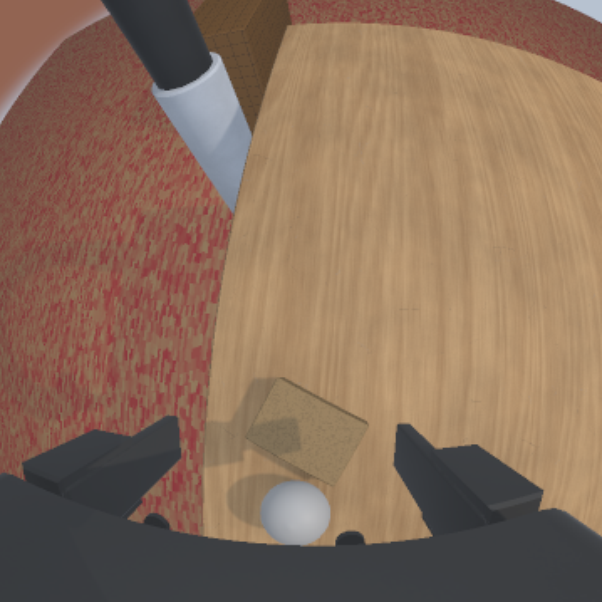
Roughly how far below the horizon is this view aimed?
74°.
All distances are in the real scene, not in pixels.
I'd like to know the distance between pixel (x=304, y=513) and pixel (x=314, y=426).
5.2 centimetres.
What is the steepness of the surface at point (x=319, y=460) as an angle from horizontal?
0°.
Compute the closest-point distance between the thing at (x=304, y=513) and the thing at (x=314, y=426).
0.6 centimetres.
